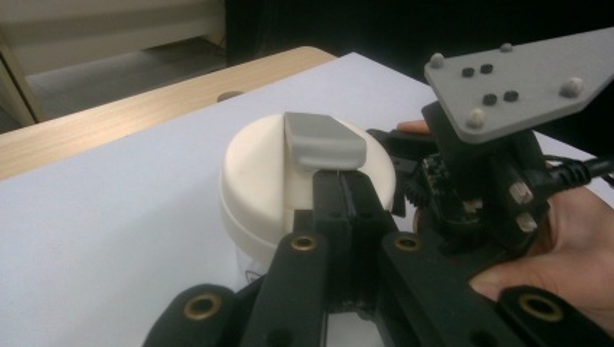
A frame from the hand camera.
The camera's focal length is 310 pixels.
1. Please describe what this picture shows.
A black gripper reaches towards a round, cream-lidded container on a white surface, while a hand at the right holds a black device with a grey plate mounted on it.
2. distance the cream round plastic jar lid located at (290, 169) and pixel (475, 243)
8.4cm
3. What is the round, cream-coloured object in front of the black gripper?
It appears to be the lid of a container, with a grey tab on top.
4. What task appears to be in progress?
Gripping or opening a container's lid
